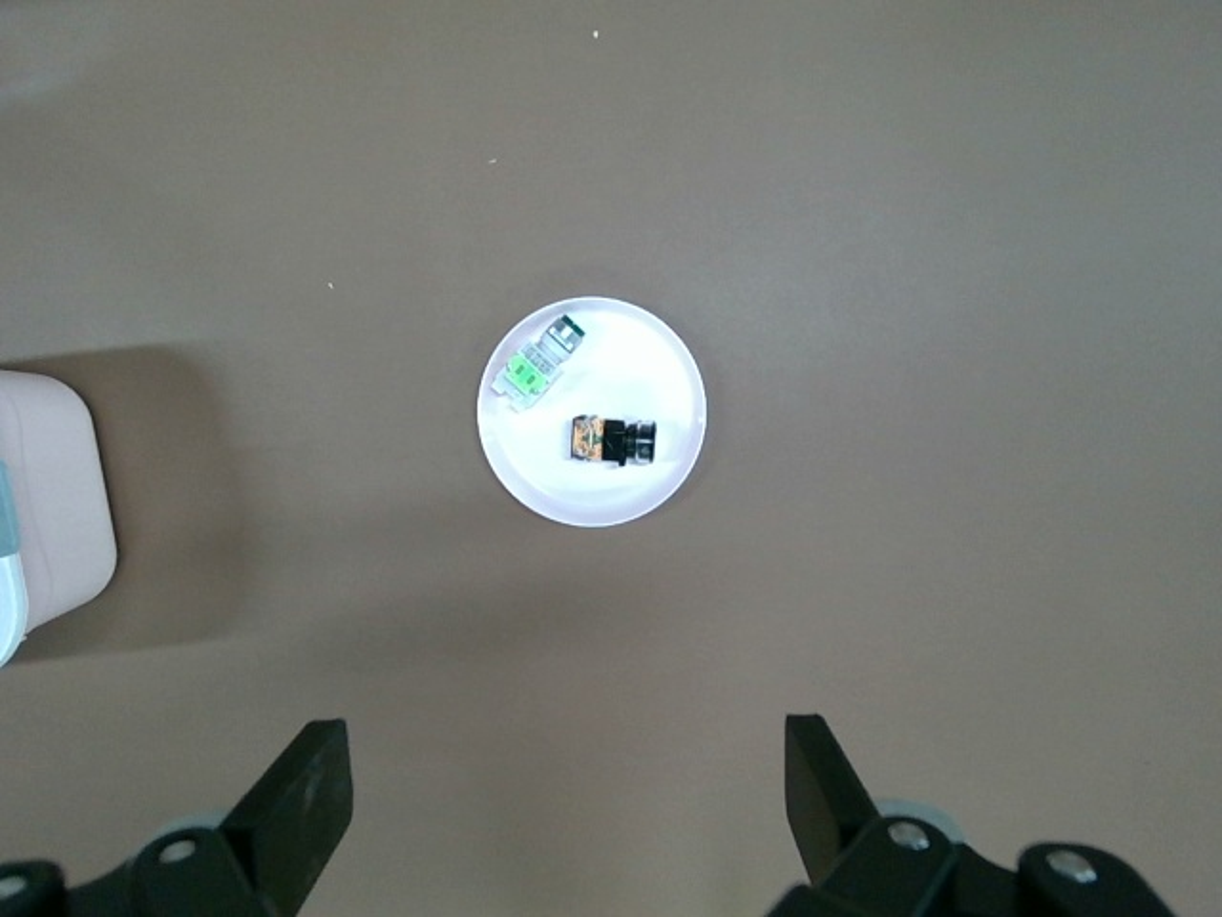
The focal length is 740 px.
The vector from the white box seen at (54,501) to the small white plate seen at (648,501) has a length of 0.453 m.
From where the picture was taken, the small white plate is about 0.607 m away.
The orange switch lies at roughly 0.592 m from the camera.
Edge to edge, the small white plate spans 0.187 m.
